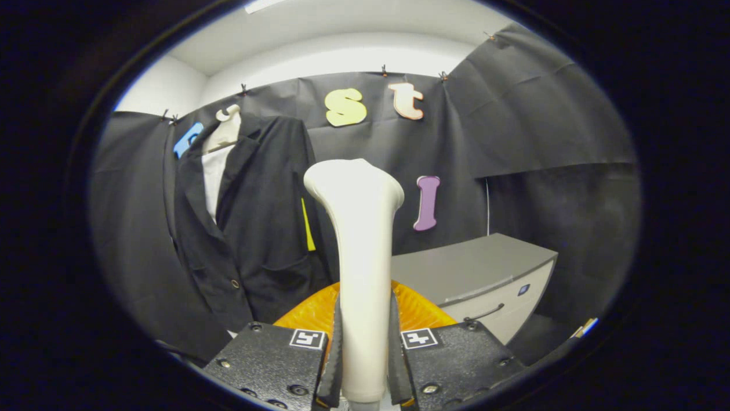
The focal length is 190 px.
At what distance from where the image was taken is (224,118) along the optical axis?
35.6 centimetres

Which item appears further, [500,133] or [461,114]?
[461,114]

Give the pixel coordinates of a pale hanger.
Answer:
(225,128)

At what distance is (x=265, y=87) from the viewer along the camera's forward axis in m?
0.740

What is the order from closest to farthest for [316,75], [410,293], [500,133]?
1. [410,293]
2. [500,133]
3. [316,75]

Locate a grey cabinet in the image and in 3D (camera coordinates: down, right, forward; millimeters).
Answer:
(485, 274), at (193, 296, 371)

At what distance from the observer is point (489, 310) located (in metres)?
0.321

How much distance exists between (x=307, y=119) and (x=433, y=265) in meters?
0.846

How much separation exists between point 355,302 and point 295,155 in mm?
364

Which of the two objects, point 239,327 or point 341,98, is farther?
point 341,98

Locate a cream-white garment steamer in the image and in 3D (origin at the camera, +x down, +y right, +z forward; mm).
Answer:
[361, 252], at (35, -2, 120)

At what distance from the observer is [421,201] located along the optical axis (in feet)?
2.963

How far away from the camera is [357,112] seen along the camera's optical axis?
0.809 m

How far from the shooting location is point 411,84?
843mm

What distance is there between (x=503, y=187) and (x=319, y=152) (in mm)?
878

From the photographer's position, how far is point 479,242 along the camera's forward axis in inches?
23.31

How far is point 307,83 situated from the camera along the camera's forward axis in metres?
0.769

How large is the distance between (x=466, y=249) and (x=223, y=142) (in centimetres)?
80.7

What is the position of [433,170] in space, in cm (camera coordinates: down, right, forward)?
(-20.1, 34.5, 89.8)

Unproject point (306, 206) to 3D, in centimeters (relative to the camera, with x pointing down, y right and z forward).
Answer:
(0.3, -12.0, 37.6)

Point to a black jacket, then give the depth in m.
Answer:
[252, 228], 0.335 m
